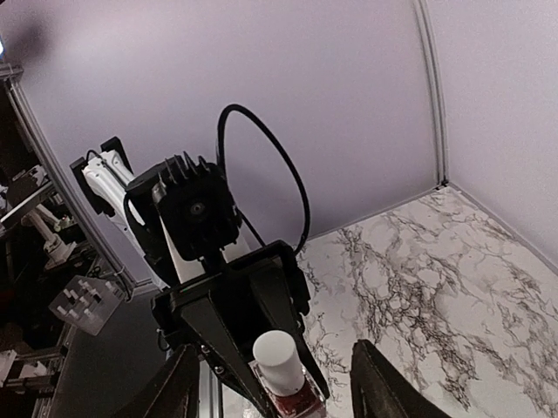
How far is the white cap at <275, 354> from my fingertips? ~0.2 cm
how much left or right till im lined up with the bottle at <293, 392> right 0.8 cm
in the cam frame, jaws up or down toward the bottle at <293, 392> down
